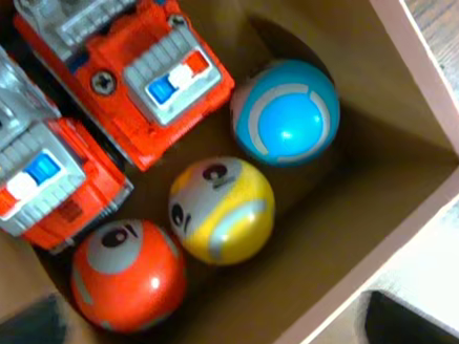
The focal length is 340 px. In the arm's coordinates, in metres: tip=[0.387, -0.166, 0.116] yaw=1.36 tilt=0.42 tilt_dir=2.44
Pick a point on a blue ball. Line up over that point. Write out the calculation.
Blue ball: pixel (285, 105)
Spot straight below the gripper: (183, 242)
Error right in the picture ≈ 0.048 m
Error up in the picture ≈ 0.069 m
Picture right, in the arm's axes = (cos(yaw), sin(yaw)) = (cos(1.36), sin(1.36)) = (0.209, 0.978)
Picture up, in the arm's axes = (-sin(yaw), cos(yaw)) = (-0.978, 0.209)
Move = error right * picture right + error up * picture up = 0.048 * (0.209, 0.978) + 0.069 * (-0.978, 0.209) = (-0.057, 0.061) m
Goal = tip + move = (0.387, -0.166) + (-0.057, 0.061) = (0.330, -0.105) m
Distance to move = sqrt((-0.057)^2 + 0.061^2) = 0.083 m
Lined up already (within 0.02 m)? 0.083 >= 0.02, so no
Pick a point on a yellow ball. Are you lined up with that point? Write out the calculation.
Yellow ball: pixel (222, 198)
Spot straight below the gripper: (183, 242)
Error right in the picture ≈ 0.018 m
Error up in the picture ≈ 0.023 m
Picture right, in the arm's axes = (cos(yaw), sin(yaw)) = (cos(1.36), sin(1.36)) = (0.209, 0.978)
Picture up, in the arm's axes = (-sin(yaw), cos(yaw)) = (-0.978, 0.209)
Move = error right * picture right + error up * picture up = 0.018 * (0.209, 0.978) + 0.023 * (-0.978, 0.209) = (-0.019, 0.022) m
Goal = tip + move = (0.387, -0.166) + (-0.019, 0.022) = (0.368, -0.144) m
Distance to move = sqrt((-0.019)^2 + 0.022^2) = 0.029 m
Lined up (within 0.02 m)? 0.029 >= 0.02, so no
